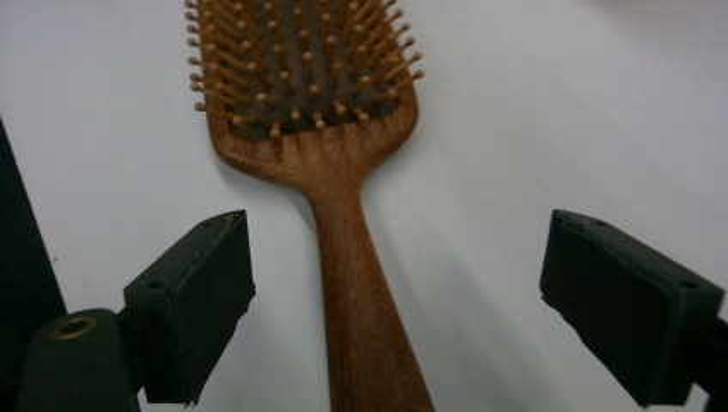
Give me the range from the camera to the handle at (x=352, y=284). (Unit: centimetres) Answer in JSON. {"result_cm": 12.0}
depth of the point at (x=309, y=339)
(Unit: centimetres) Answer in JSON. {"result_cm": 12.6}
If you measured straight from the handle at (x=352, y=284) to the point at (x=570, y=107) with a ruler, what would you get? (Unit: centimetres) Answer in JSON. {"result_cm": 12.8}
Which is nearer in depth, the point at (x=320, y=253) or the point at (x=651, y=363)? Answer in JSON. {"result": "point at (x=651, y=363)"}
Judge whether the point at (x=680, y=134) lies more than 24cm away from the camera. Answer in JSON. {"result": false}
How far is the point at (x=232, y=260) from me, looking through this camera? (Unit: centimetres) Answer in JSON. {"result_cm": 8.4}
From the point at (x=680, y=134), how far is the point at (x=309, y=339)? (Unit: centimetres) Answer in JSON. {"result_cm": 17.8}
